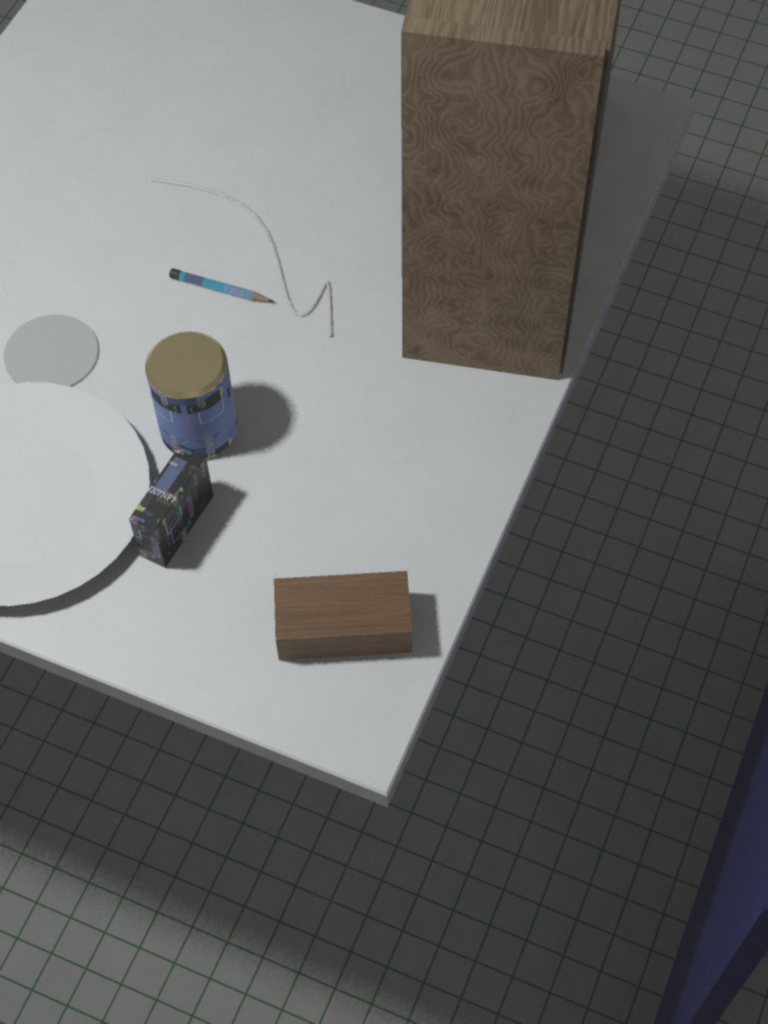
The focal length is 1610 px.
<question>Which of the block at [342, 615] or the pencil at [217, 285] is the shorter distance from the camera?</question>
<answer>The block is nearer the lens.</answer>
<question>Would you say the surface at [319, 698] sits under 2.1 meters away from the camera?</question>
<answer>Yes.</answer>
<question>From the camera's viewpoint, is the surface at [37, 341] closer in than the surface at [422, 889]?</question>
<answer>Yes.</answer>
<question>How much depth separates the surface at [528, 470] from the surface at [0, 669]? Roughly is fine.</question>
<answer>The surface at [0, 669] is 0.8 meters farther back.</answer>
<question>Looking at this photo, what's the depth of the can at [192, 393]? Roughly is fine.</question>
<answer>1.4 meters or so.</answer>
